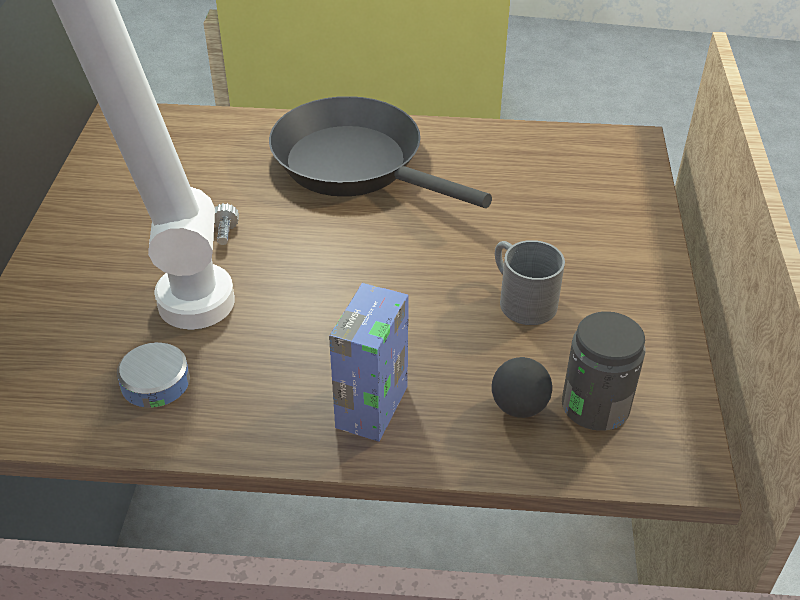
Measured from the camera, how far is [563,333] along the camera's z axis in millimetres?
1290

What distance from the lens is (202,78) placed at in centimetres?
319.9

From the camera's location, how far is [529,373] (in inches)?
44.94

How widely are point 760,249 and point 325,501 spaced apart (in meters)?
1.090

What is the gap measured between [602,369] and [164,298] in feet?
1.893

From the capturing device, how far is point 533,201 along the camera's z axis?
1.496m

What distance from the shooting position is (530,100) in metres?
3.108

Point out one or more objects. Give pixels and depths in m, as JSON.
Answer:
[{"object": "pan", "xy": [355, 149], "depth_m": 1.588}, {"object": "can", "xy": [153, 375], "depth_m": 1.187}]

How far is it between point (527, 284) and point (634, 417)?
0.214m

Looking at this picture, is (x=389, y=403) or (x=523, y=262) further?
(x=523, y=262)

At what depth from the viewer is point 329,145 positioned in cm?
159.6

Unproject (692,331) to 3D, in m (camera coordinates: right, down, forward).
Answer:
(0.389, 0.042, 1.293)

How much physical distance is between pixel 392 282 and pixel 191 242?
29.9 centimetres

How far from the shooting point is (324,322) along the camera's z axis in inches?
51.32

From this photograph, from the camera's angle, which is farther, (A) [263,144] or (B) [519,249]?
(A) [263,144]

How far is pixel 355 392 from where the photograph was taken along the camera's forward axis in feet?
3.646

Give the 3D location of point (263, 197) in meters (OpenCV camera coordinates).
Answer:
(-0.211, -0.158, 1.501)

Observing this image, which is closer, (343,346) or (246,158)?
(343,346)
